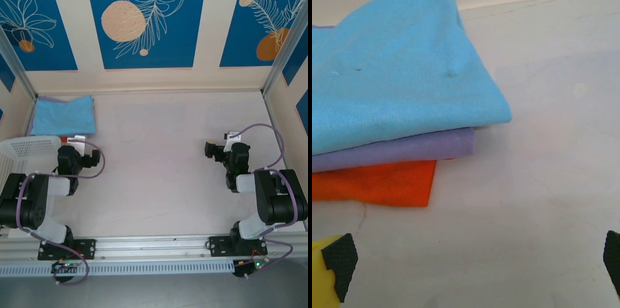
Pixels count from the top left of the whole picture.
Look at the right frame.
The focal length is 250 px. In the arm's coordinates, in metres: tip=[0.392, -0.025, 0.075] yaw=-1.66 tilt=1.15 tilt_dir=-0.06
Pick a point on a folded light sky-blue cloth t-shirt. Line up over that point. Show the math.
Folded light sky-blue cloth t-shirt: pixel (377, 83)
Where the gripper would land: (486, 286)
Gap right in the picture ~ -0.069 m
Gap up in the picture ~ 0.117 m
Picture right, in the arm's axes = (cos(yaw), sin(yaw)) = (cos(-1.66), sin(-1.66)) = (-0.089, -0.996)
Picture up, in the arm's axes = (-sin(yaw), cos(yaw)) = (0.996, -0.089)
Move = gap right * picture right + gap up * picture up = -0.069 * (-0.089, -0.996) + 0.117 * (0.996, -0.089) = (0.123, 0.058) m
New position = tip + move = (0.392, -0.025) + (0.123, 0.058) = (0.515, 0.033) m
Length of the move = sqrt(0.123**2 + 0.058**2) = 0.136 m
Lined up before moving (within 0.02 m)? 0.136 >= 0.02, so no
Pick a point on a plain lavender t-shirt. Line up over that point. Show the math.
Plain lavender t-shirt: pixel (384, 153)
Where the gripper would land: (486, 286)
Gap right in the picture ~ -0.063 m
Gap up in the picture ~ 0.073 m
Picture right, in the arm's axes = (cos(yaw), sin(yaw)) = (cos(-1.66), sin(-1.66)) = (-0.089, -0.996)
Picture up, in the arm's axes = (-sin(yaw), cos(yaw)) = (0.996, -0.089)
Move = gap right * picture right + gap up * picture up = -0.063 * (-0.089, -0.996) + 0.073 * (0.996, -0.089) = (0.078, 0.056) m
New position = tip + move = (0.392, -0.025) + (0.078, 0.056) = (0.470, 0.031) m
Length of the move = sqrt(0.078**2 + 0.056**2) = 0.096 m
Lined up before moving (within 0.02 m)? 0.096 >= 0.02, so no
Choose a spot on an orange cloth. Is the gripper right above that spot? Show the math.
Orange cloth: pixel (364, 183)
Where the gripper would land: (486, 286)
Gap right in the picture ~ -0.081 m
Gap up in the picture ~ 0.063 m
Picture right, in the arm's axes = (cos(yaw), sin(yaw)) = (cos(-1.66), sin(-1.66)) = (-0.089, -0.996)
Picture up, in the arm's axes = (-sin(yaw), cos(yaw)) = (0.996, -0.089)
Move = gap right * picture right + gap up * picture up = -0.081 * (-0.089, -0.996) + 0.063 * (0.996, -0.089) = (0.070, 0.075) m
New position = tip + move = (0.392, -0.025) + (0.070, 0.075) = (0.462, 0.050) m
Length of the move = sqrt(0.070**2 + 0.075**2) = 0.103 m
Lined up (within 0.02 m)? 0.103 >= 0.02, so no
